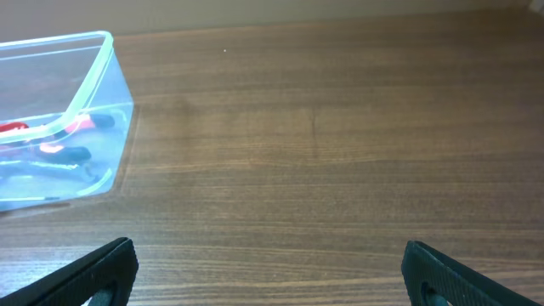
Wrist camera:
<question>Which side of the fingers is the container @ (78, 110) on, and how far over?</question>
<answer>left: 16.1 cm</answer>
<question>Distance from the jaw tips to the container @ (78, 110) along the approach axis?</question>
<answer>15.0 cm</answer>
<question>From the hand camera, give the container @ (78, 110)'s vertical offset from the gripper centerline.</question>
<answer>up: 0.7 cm</answer>
